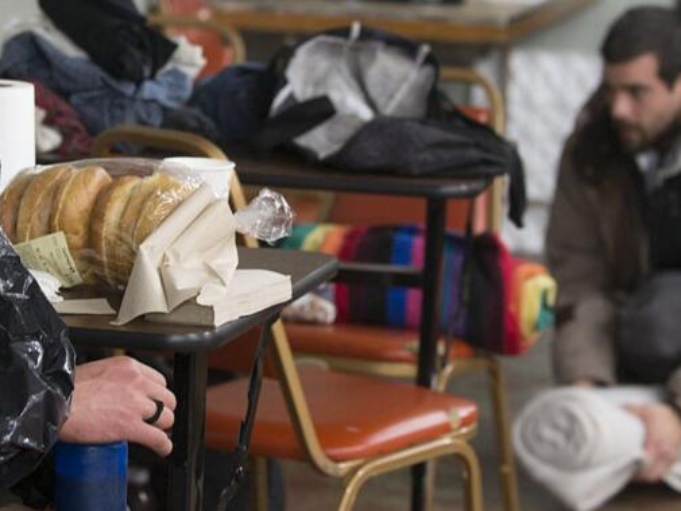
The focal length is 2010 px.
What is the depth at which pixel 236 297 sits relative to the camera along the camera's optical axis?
86.9 inches

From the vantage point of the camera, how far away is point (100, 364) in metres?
2.13

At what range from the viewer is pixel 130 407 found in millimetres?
2078

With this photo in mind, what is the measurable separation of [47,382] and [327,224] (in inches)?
62.5

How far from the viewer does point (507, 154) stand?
3155mm

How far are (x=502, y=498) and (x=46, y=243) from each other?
1.78 m

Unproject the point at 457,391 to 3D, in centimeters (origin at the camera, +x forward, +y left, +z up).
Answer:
(468, -27, -31)

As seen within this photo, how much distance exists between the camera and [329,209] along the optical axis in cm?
373

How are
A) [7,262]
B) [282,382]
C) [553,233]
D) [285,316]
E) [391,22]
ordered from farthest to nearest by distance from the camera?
[391,22] → [553,233] → [285,316] → [282,382] → [7,262]

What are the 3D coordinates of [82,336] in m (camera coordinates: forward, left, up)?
(2.13, 0.27, -0.09)

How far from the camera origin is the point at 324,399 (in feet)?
9.58

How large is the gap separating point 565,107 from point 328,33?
282cm

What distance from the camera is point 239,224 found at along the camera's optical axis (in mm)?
2375

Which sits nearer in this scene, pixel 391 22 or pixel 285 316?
pixel 285 316

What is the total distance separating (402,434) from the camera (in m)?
2.80

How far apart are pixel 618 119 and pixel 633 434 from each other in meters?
0.62

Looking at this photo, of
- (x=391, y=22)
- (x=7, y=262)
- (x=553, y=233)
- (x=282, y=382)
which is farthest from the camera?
(x=391, y=22)

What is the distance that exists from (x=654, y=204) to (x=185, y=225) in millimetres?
2151

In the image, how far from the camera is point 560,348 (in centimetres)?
408

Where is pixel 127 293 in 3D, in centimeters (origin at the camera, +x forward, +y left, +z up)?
(215, 23, -4)

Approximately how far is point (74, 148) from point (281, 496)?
827 millimetres

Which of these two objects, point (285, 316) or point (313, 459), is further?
point (285, 316)

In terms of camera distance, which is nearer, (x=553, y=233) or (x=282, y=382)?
(x=282, y=382)
